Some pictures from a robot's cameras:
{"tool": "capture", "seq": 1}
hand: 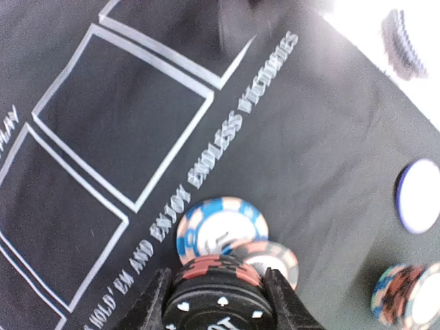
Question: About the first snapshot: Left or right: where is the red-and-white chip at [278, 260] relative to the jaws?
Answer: right

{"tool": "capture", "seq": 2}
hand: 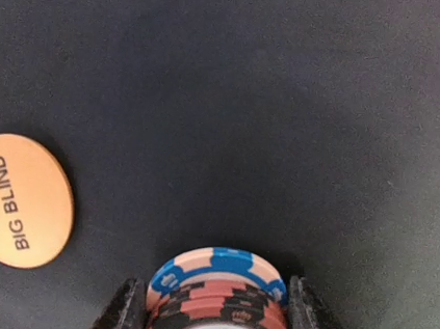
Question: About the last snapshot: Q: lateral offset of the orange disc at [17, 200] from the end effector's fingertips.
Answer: left: 70 mm

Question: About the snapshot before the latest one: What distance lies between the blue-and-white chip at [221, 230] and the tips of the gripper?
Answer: approx. 23 mm

